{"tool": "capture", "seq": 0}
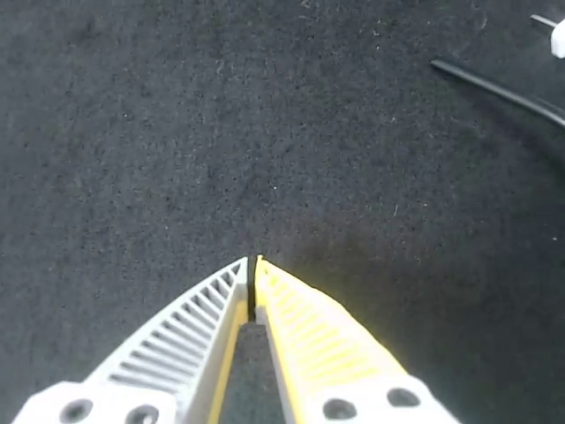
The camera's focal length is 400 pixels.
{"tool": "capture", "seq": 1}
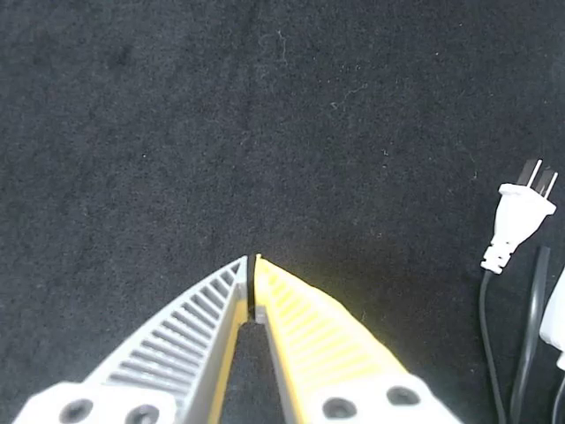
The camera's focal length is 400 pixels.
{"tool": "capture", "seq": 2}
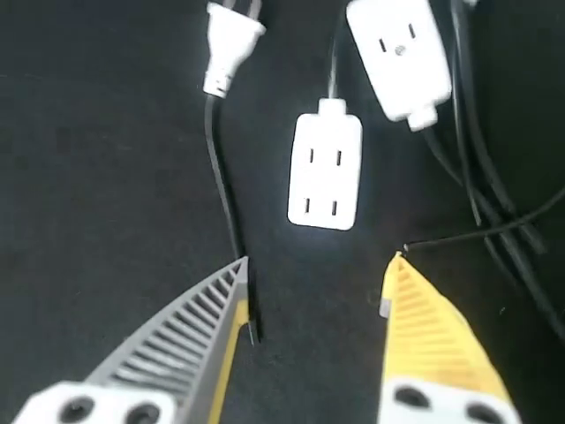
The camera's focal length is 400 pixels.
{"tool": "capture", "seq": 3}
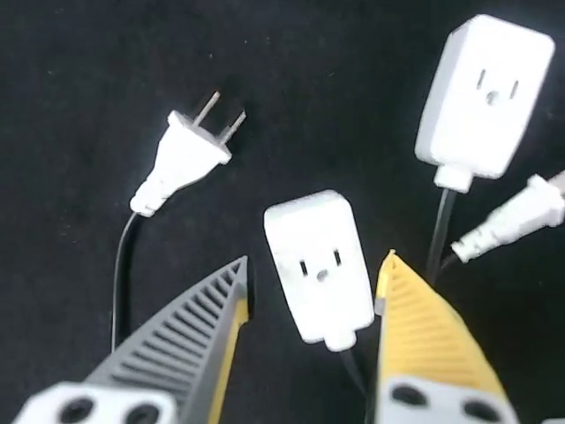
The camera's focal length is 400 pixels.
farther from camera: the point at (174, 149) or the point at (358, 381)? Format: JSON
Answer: {"answer": "point at (358, 381)"}
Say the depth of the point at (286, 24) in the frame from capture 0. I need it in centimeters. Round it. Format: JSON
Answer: {"answer_cm": 17}
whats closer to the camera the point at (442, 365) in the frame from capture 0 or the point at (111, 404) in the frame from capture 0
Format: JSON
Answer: {"answer": "point at (111, 404) in the frame from capture 0"}
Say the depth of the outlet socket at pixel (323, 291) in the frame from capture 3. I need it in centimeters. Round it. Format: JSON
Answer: {"answer_cm": 14}
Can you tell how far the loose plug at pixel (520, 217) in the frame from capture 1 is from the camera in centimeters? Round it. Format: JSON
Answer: {"answer_cm": 17}
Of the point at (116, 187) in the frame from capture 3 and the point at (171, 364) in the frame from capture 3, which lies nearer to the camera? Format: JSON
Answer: {"answer": "point at (171, 364) in the frame from capture 3"}
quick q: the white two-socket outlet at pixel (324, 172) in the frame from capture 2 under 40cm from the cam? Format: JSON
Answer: {"answer": true}
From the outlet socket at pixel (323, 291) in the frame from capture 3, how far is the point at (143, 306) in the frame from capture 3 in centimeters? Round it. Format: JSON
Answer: {"answer_cm": 7}
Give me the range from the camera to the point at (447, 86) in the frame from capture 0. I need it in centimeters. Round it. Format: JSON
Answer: {"answer_cm": 15}
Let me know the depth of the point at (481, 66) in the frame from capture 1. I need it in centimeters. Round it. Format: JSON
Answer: {"answer_cm": 20}
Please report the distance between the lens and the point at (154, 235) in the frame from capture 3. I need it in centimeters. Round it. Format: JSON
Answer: {"answer_cm": 15}
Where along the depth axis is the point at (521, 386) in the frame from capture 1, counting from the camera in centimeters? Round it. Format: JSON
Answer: {"answer_cm": 17}
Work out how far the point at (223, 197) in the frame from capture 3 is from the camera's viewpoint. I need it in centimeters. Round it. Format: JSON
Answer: {"answer_cm": 15}
